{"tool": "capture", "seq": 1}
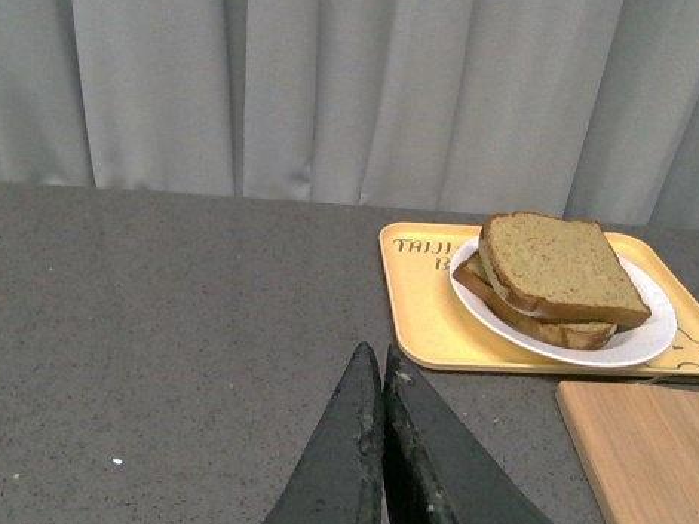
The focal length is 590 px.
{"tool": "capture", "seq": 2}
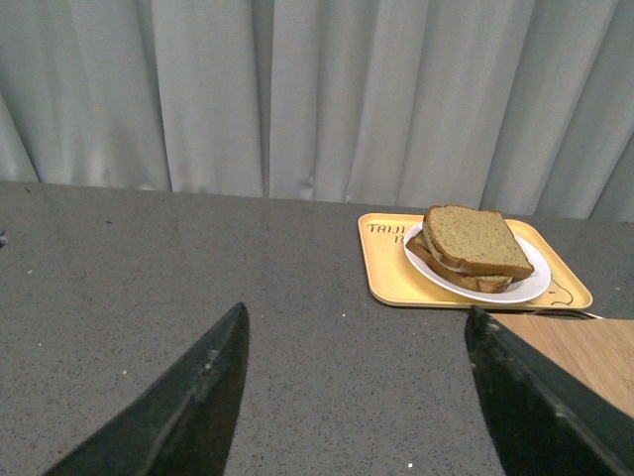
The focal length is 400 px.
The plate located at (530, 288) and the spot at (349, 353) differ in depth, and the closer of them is the spot at (349, 353).
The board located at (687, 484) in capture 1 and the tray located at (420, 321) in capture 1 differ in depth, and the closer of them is the board.
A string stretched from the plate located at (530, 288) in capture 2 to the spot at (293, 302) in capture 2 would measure 314 mm.
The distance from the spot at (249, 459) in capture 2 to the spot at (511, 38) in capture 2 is 650 mm.
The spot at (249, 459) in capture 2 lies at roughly 338 mm from the camera.
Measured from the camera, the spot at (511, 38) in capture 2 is 583 mm away.
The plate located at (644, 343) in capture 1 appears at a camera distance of 521 mm.
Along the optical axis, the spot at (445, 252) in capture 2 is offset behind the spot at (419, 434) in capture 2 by 146 mm.
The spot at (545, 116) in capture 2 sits 652 mm from the camera.
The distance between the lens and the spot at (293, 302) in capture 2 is 509 mm.
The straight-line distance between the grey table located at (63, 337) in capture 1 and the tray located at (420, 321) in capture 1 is 317 mm.
